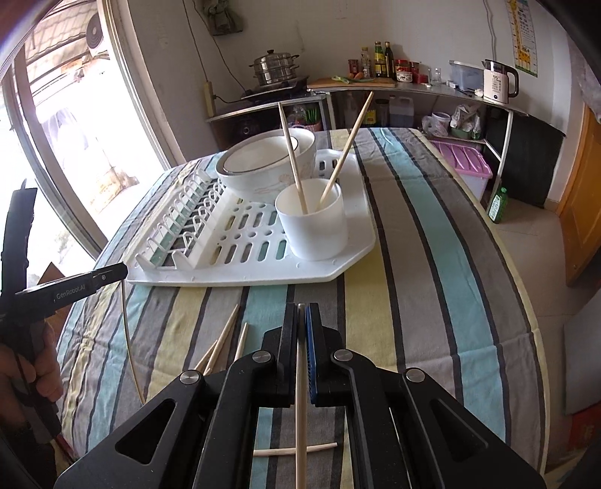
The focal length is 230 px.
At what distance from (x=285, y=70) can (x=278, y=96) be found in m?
0.200

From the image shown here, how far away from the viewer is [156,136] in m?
0.963

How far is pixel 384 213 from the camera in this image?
28.8cm

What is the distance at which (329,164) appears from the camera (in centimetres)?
38.3

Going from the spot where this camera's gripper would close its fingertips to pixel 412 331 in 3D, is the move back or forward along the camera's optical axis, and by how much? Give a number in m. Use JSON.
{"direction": "forward", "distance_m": 0.053}

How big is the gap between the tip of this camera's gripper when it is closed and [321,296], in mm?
101

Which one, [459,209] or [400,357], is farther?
[459,209]

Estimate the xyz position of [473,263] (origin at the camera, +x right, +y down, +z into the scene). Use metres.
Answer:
(0.197, 0.012, 0.208)

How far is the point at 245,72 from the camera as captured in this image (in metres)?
1.250

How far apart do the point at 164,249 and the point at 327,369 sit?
0.332m

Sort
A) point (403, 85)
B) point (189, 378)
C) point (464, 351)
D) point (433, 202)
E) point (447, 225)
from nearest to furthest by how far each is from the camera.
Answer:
point (189, 378)
point (464, 351)
point (447, 225)
point (433, 202)
point (403, 85)

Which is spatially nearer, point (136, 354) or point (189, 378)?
point (189, 378)

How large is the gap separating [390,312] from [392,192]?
0.192 metres

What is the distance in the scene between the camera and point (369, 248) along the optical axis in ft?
0.750

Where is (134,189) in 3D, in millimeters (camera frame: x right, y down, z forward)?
(-2355, -899, 2619)

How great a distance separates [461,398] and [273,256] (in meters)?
0.243

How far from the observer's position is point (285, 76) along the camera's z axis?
1036 mm

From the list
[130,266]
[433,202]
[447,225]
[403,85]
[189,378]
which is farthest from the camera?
[403,85]

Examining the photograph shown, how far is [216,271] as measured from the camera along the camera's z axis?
26.7cm

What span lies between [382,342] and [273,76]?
138.7 cm

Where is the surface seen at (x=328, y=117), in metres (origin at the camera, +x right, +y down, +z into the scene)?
(0.155, -0.693, 1.044)

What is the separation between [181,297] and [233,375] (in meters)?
0.233

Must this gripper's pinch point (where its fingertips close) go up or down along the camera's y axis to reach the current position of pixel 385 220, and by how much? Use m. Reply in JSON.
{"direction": "up", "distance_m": 0.078}

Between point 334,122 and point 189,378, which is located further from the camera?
point 334,122

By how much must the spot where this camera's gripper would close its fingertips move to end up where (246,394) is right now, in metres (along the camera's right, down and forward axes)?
(-0.016, 0.005, -0.072)

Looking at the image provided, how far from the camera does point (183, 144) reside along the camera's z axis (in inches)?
42.17

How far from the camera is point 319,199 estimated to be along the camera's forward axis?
241mm
